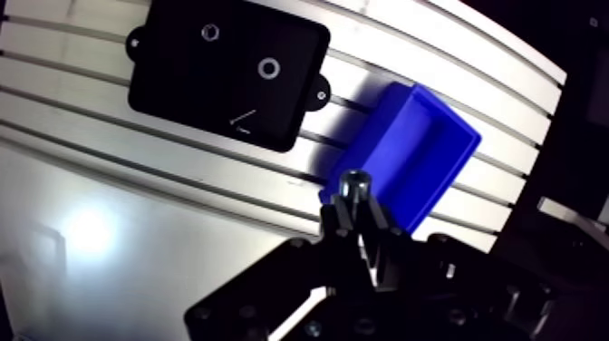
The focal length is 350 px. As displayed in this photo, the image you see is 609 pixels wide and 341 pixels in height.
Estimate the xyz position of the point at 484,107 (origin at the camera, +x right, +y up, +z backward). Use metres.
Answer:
(0.253, 0.087, -0.400)

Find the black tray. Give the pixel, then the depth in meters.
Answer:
(181, 81), 0.365 meters

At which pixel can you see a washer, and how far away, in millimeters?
[270,67], 369 millimeters

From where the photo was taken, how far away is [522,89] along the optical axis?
39.3cm

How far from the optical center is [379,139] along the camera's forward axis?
33.9 centimetres

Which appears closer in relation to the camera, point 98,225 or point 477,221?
point 98,225

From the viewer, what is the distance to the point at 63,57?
0.350m

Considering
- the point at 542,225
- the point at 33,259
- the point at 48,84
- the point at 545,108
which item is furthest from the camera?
the point at 542,225

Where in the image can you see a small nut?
(209, 33)

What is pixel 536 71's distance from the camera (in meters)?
0.390

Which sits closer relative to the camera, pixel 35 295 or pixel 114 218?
pixel 114 218

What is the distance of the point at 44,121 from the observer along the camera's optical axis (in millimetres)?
376

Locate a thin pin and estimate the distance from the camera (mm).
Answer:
(242, 117), 384 mm

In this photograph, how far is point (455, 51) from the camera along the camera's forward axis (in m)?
0.374

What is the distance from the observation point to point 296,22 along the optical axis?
1.149 ft

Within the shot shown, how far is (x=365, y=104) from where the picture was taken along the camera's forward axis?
0.394 metres

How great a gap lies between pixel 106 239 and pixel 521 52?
628mm

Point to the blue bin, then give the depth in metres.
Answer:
(413, 154), 0.418 metres

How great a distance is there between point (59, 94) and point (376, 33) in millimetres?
399

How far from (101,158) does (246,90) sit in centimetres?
21.1

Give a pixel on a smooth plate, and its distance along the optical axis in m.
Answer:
[109,246], 0.436 m

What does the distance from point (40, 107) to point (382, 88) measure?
44.2cm

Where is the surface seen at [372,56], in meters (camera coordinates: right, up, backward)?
(0.092, 0.134, -0.374)
